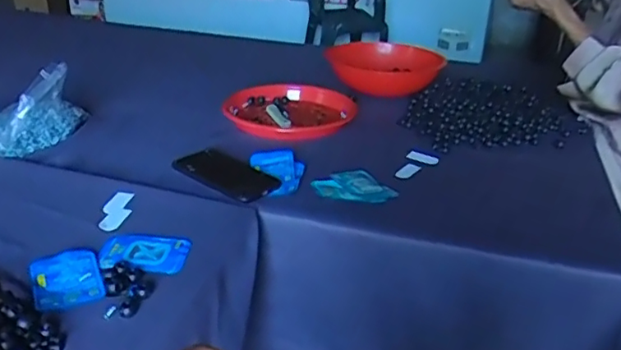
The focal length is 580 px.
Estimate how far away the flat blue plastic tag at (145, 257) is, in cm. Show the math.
Edges: (100, 250), (187, 257)
Physical span ≈ 9.7 cm
Span in the image = √((187 − 100)² + (257 − 250)²) = 87 px
Distance from the camera = focal length × physical span / span in the image = 580 × 9.7 / 87 = 64.7 cm
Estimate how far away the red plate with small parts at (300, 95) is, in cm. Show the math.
Edges: (221, 109), (358, 109)
Physical span ≈ 24.4 cm
Span in the image = 358 − 221 = 137 px
Distance from the camera = focal length × physical span / span in the image = 580 × 24.4 / 137 = 103.3 cm
